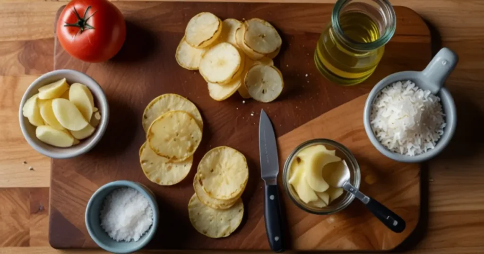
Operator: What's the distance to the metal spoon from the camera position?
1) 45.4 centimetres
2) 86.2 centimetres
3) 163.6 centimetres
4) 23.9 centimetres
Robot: 2) 86.2 centimetres
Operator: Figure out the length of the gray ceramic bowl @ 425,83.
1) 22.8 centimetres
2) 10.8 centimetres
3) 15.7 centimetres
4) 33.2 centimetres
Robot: 3) 15.7 centimetres
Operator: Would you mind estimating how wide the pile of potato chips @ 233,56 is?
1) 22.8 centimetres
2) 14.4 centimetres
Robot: 2) 14.4 centimetres
